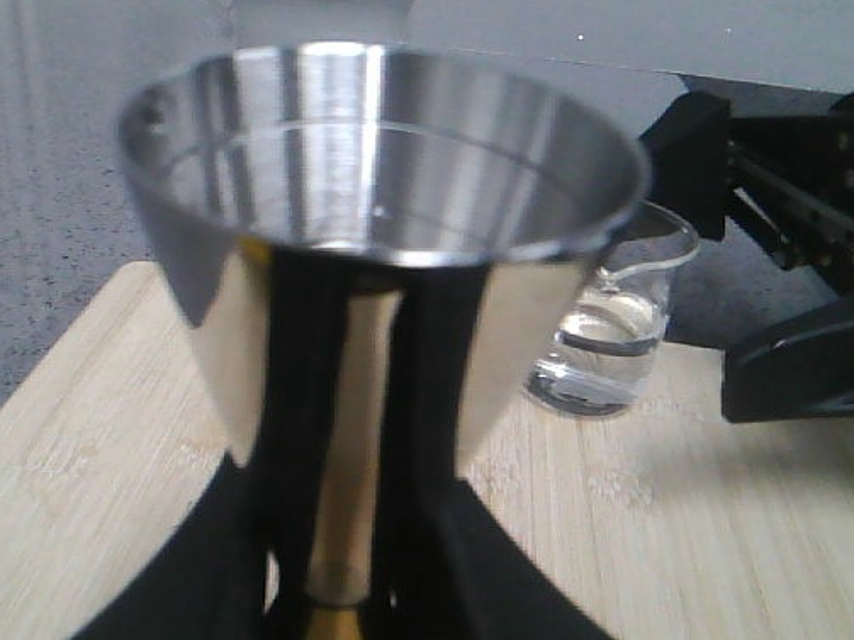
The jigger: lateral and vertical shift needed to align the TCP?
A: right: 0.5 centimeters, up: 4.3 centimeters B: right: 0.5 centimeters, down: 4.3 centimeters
A
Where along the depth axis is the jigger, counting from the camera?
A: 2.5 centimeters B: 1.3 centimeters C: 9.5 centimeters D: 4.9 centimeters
C
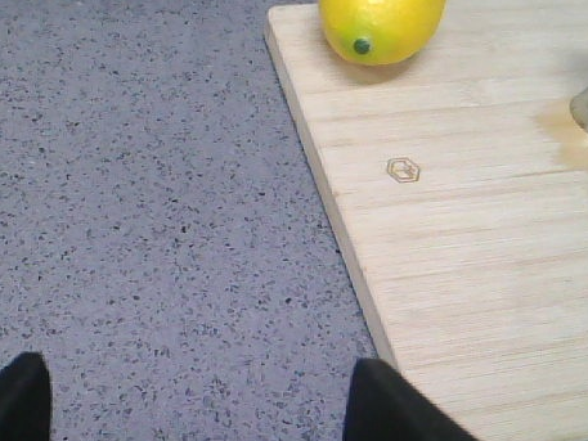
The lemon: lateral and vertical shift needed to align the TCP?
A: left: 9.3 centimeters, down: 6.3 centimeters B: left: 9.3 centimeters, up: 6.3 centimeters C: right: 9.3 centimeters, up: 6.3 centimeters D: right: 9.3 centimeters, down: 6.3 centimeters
C
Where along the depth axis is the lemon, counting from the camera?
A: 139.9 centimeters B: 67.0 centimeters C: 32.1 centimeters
C
